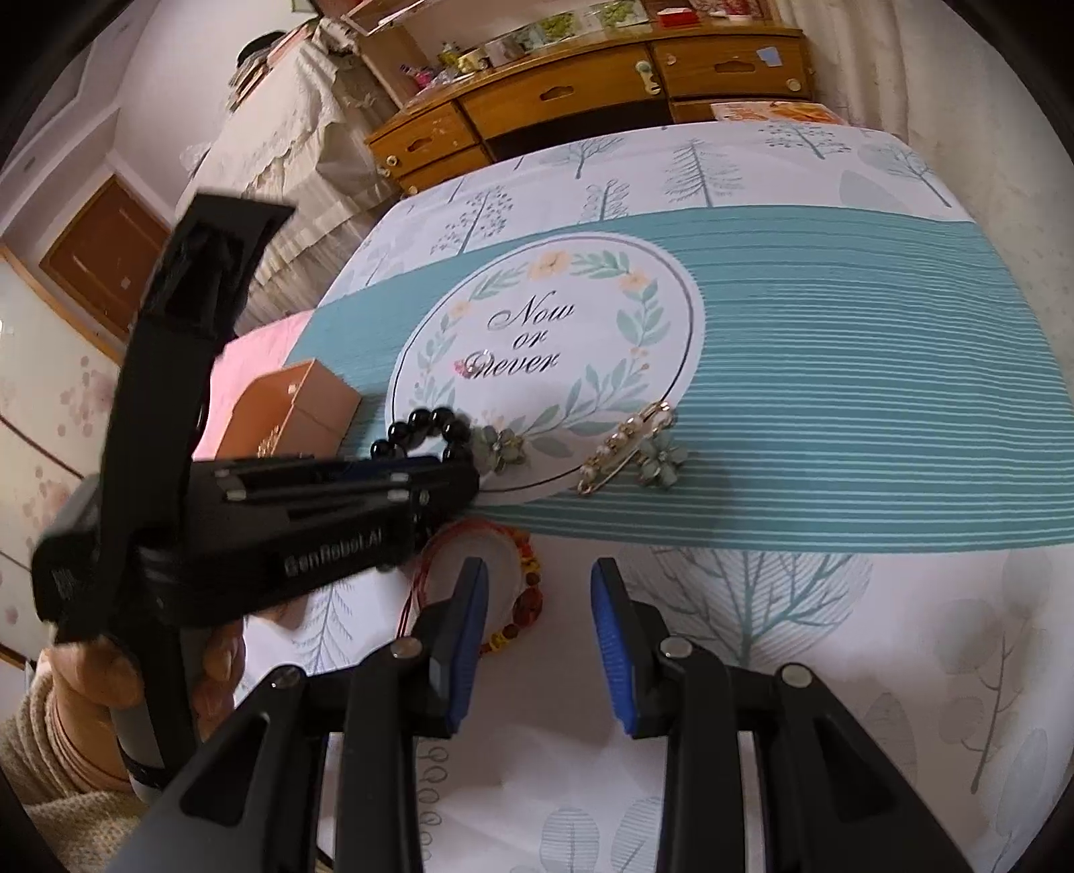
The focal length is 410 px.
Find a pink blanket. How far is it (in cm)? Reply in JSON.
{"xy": [262, 350], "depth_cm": 79.3}
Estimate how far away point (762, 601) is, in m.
0.124
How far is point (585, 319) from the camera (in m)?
0.218
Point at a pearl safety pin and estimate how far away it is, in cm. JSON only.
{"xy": [617, 450], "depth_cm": 17.3}
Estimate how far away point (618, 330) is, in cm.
20.5
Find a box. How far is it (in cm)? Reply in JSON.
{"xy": [300, 407], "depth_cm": 23.1}
